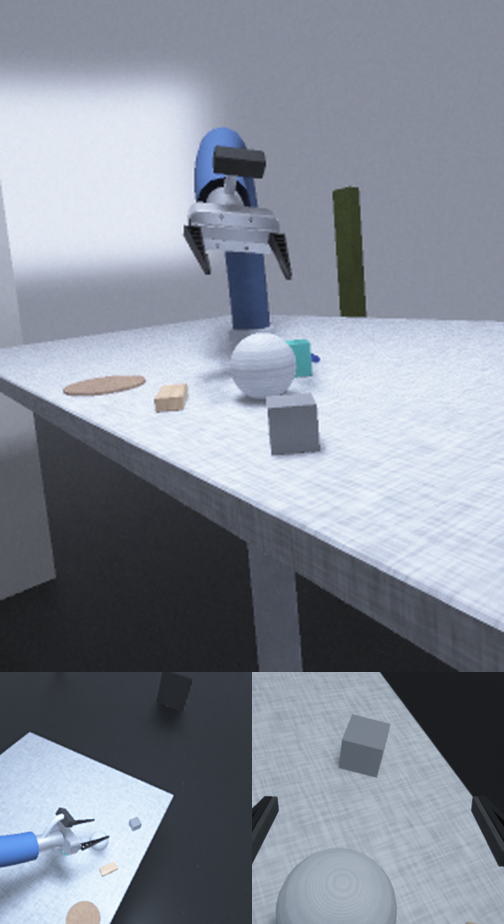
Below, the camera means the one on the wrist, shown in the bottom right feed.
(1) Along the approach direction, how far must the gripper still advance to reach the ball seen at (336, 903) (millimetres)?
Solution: 11 mm.
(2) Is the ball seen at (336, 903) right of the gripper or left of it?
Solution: Left.
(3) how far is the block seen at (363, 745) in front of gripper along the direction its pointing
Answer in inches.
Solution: 6.1 in.
